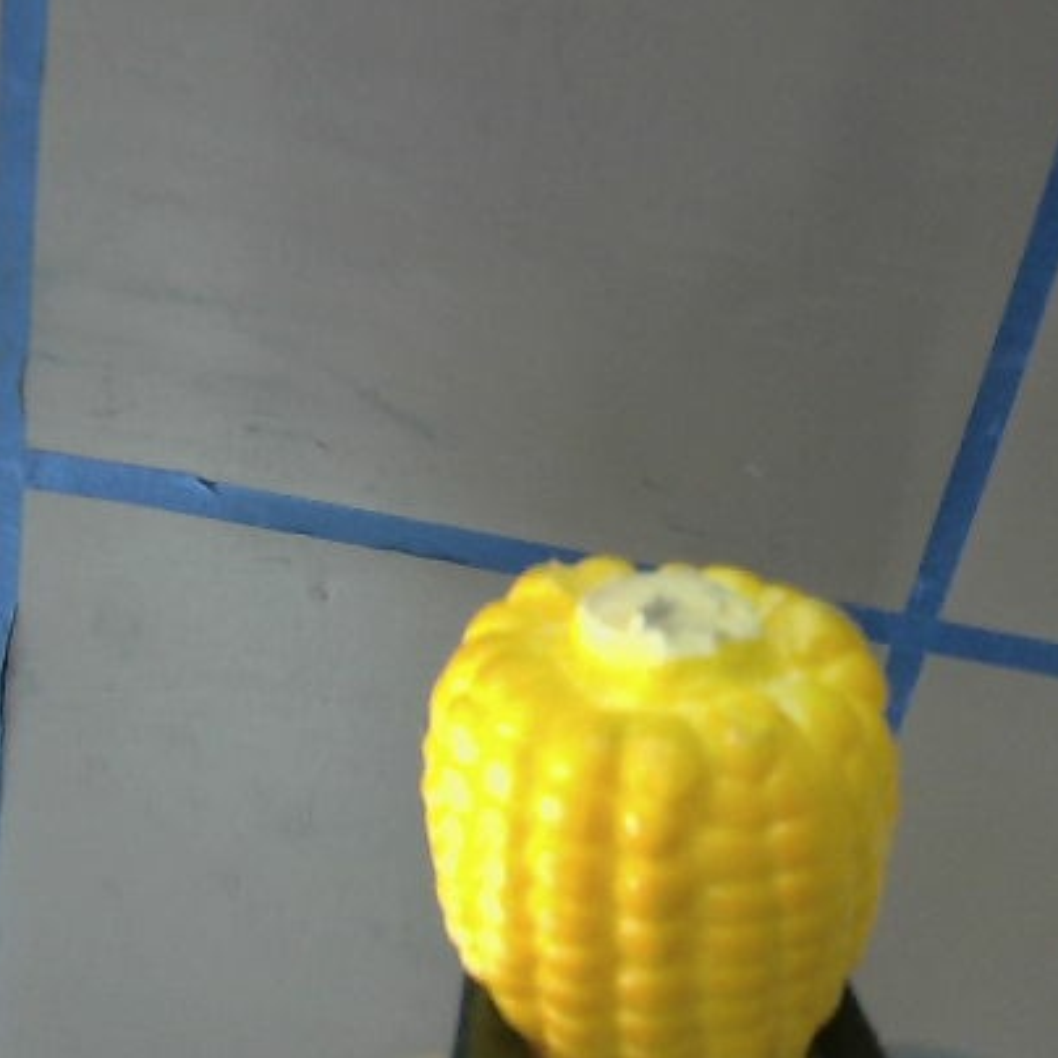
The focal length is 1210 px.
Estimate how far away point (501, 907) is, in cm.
11.6
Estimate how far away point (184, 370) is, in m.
0.298
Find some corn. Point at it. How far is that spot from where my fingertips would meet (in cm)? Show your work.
Where the fingertips would meet: at (642, 999), depth: about 16.0 cm
Corn: at (661, 781), depth: about 10.7 cm
Ahead = object depth - fingertip depth = 10.7 - 16.0 = -5.3 cm
Right of the fingertips: about -0.2 cm
Down from the fingertips: about -3.9 cm
Distance = sqrt(ahead^2 + right^2 + down^2) = sqrt((-5.3)^2 + (-0.2)^2 + (-3.9)^2) = 6.6 cm
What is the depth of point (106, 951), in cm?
35.5
